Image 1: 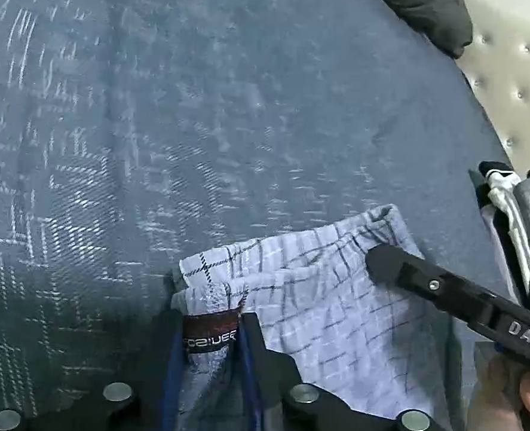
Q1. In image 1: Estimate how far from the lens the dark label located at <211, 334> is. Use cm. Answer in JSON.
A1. {"value_cm": 11.9}

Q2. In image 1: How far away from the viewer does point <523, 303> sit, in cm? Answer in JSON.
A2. {"value_cm": 45.5}

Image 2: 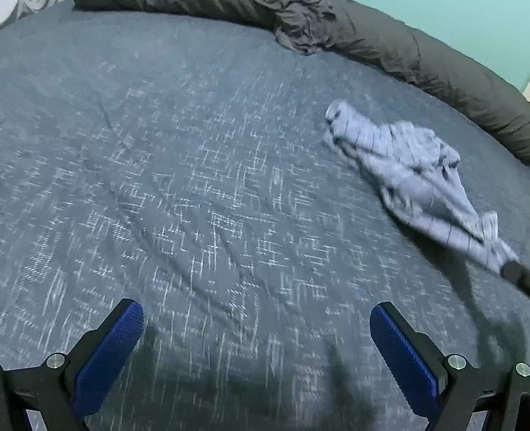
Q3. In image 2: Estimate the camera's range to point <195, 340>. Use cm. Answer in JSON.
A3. {"value_cm": 14.6}

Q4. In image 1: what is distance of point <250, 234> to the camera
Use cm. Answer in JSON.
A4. {"value_cm": 16.4}

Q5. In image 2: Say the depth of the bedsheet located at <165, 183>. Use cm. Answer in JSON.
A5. {"value_cm": 20.8}

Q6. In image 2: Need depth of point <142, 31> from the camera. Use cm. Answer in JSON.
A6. {"value_cm": 41.1}

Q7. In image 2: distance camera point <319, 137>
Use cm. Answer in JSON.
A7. {"value_cm": 31.3}

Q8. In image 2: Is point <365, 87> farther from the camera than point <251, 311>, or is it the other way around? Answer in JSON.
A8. {"value": "point <365, 87>"}

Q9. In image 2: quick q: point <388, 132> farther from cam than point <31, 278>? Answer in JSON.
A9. {"value": true}

